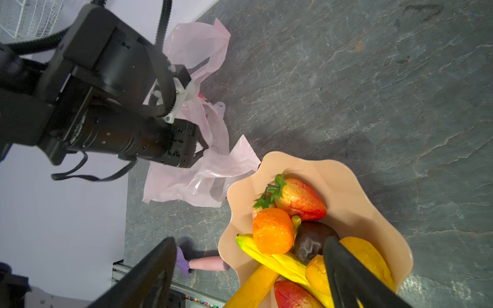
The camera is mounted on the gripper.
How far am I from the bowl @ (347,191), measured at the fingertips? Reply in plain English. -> The gap between the jaw tips and the bowl @ (347,191) is about 18.2 centimeters.
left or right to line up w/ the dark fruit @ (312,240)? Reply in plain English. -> The dark fruit @ (312,240) lies to the gripper's right.
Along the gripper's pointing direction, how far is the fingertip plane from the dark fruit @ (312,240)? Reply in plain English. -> In the pointing direction, the distance still to close between the jaws and the dark fruit @ (312,240) is 9.0 centimeters.
